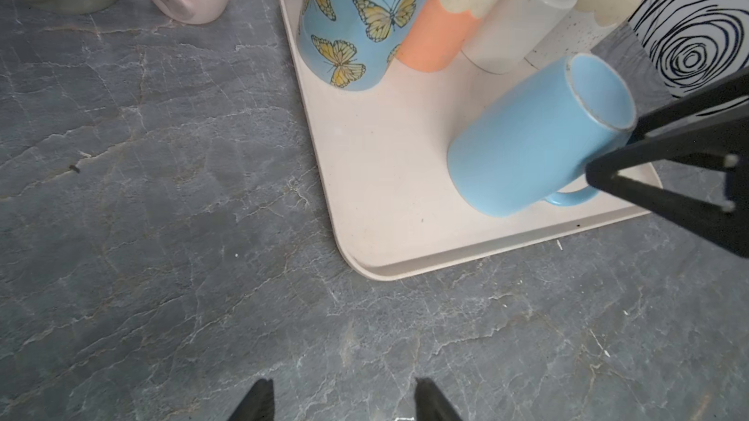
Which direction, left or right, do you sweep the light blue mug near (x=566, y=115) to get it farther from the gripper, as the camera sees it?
right

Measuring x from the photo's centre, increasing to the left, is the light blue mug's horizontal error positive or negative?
negative

